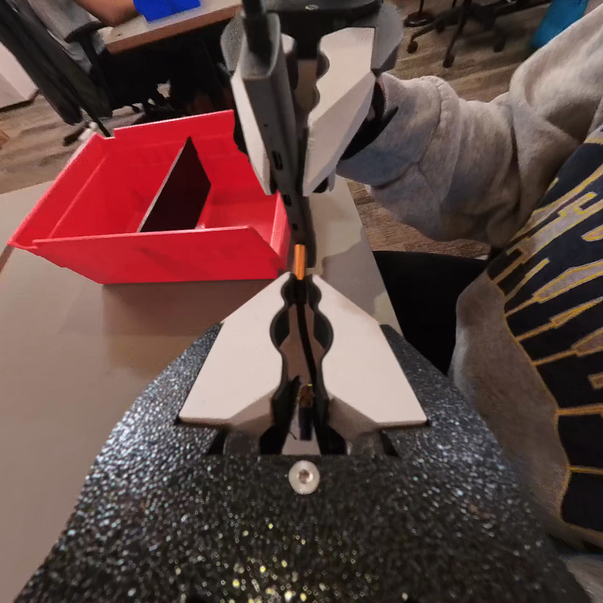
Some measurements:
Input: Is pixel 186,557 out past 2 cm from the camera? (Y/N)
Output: Y
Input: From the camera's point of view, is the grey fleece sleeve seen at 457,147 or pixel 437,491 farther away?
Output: the grey fleece sleeve seen at 457,147
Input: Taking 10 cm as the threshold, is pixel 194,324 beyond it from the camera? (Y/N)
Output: Y
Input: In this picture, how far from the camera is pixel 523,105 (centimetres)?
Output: around 23.2 cm
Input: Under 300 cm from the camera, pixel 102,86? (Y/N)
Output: Y
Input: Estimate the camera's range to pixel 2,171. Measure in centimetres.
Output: around 221.1 cm
